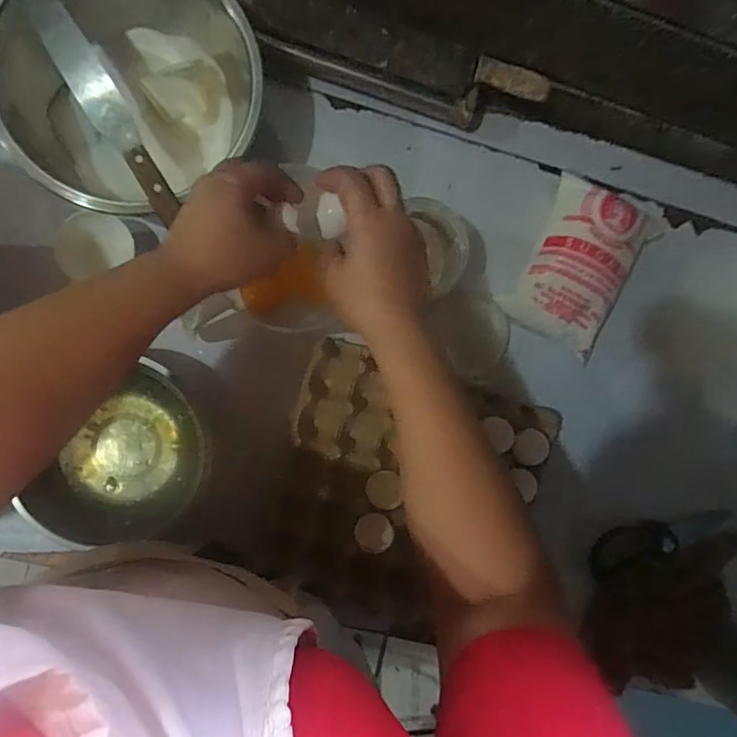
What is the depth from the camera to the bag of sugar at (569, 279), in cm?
60.7
